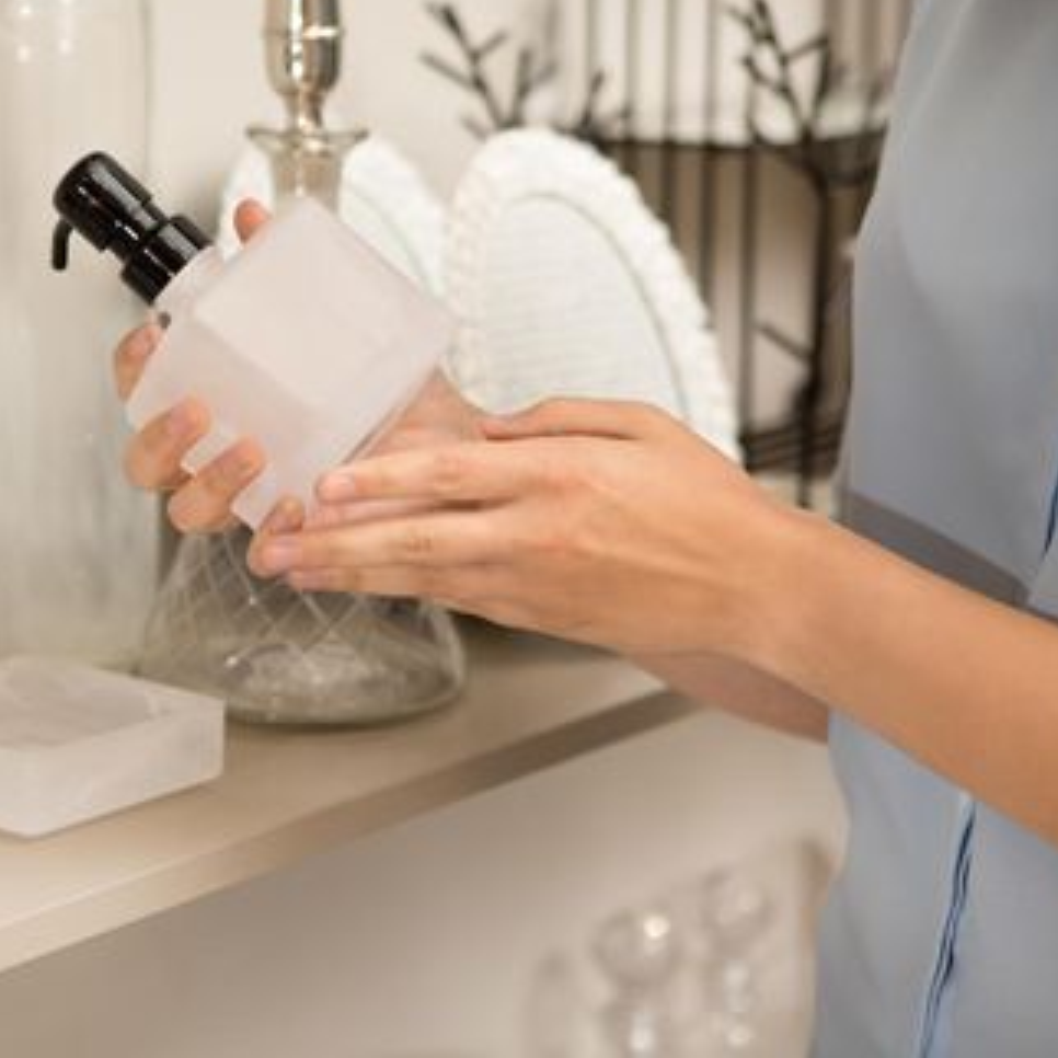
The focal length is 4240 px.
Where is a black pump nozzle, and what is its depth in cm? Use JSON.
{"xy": [123, 225], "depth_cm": 149.8}
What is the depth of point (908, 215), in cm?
158.6
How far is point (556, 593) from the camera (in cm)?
144.7
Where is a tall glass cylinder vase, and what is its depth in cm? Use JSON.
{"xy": [31, 317], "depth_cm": 176.6}
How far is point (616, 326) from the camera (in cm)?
193.4
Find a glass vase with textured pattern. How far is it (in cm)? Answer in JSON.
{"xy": [294, 645], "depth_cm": 177.1}
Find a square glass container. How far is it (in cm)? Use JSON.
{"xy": [27, 744], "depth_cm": 162.5}
